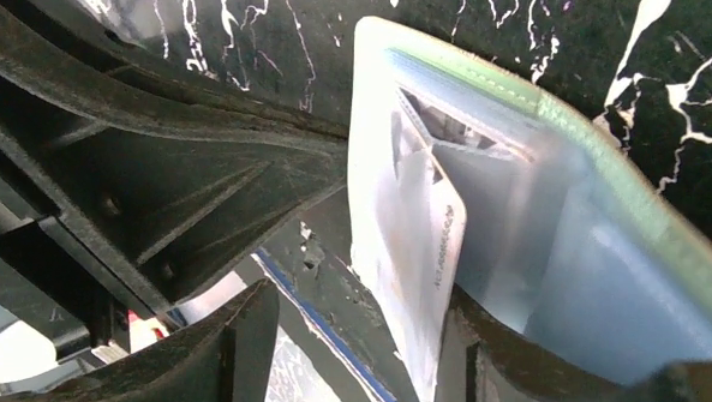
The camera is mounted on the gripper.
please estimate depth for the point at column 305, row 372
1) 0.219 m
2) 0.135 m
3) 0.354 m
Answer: 3
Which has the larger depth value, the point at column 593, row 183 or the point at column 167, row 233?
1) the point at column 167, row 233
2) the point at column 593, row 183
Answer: 1
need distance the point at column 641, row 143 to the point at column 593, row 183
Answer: 0.012 m
